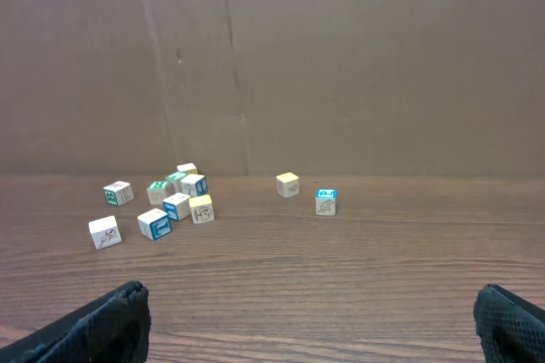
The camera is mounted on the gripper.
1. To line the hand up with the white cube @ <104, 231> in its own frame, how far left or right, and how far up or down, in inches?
Left by 11.1 in, down by 6.5 in.
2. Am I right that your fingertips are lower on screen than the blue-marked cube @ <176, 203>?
Yes.
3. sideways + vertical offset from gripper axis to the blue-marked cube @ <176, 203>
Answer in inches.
Left by 8.5 in, down by 6.3 in.
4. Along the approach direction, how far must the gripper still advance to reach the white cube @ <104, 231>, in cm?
28.2 cm.
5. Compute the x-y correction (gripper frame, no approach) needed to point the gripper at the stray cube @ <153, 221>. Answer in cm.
Left by 22.6 cm, down by 16.2 cm.
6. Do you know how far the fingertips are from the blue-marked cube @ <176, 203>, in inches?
17.3 in.
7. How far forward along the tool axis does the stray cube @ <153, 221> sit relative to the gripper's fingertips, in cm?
30.3 cm.
